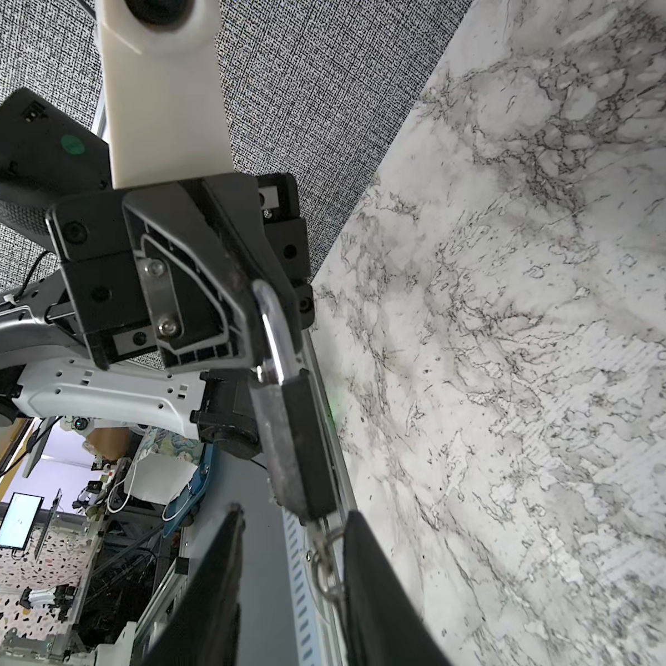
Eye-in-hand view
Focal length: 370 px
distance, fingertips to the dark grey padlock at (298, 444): 30 mm
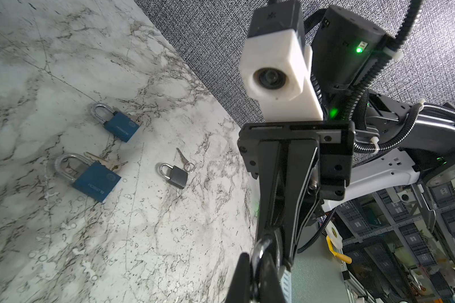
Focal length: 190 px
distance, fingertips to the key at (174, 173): 268 mm
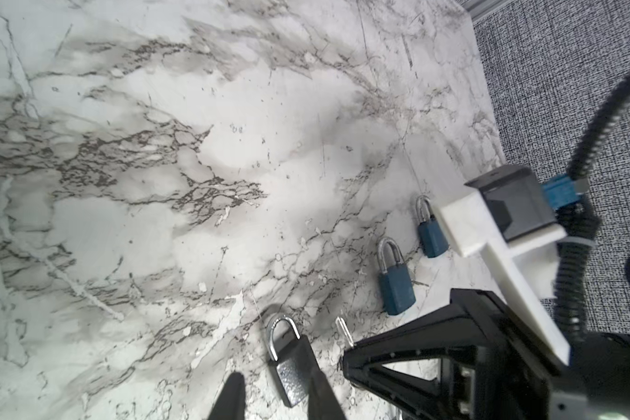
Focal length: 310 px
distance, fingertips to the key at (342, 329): 163 mm
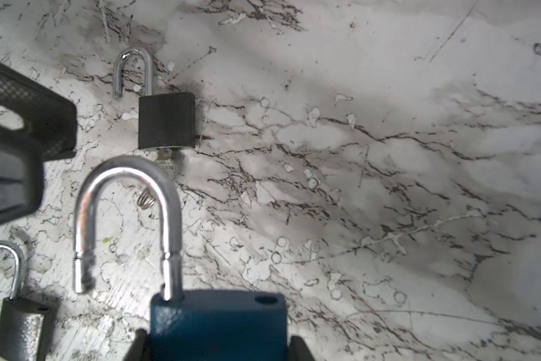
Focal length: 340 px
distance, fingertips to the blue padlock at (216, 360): 10 mm
